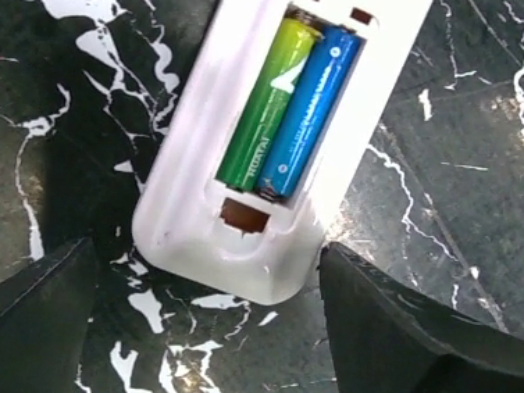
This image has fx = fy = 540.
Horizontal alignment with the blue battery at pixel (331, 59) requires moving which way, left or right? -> right
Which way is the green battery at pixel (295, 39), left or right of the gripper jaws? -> right
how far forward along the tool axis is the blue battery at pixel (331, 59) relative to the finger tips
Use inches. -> 1.0 in
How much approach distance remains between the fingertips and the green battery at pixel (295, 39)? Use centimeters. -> 2.9 cm
